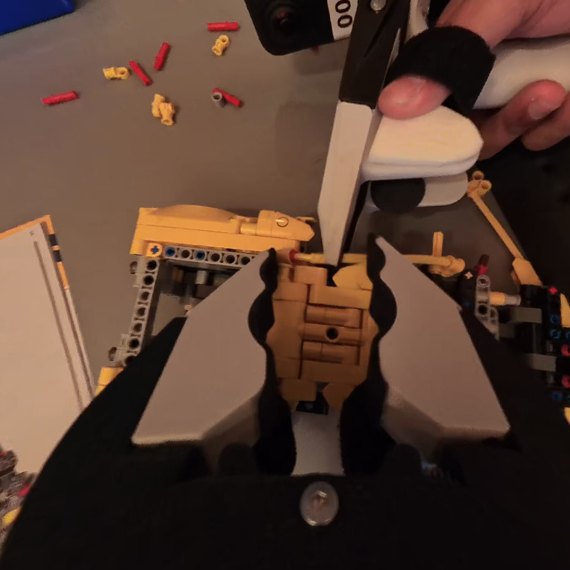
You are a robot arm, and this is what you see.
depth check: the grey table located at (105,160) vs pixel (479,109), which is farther The grey table located at (105,160)
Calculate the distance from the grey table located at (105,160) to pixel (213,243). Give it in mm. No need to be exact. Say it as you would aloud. One hundred forty-eight millimetres
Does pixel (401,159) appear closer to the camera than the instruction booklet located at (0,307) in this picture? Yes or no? Yes
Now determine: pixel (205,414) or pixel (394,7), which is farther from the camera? Pixel (394,7)
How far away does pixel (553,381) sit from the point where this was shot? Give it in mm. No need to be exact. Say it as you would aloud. One hundred fifty-seven millimetres
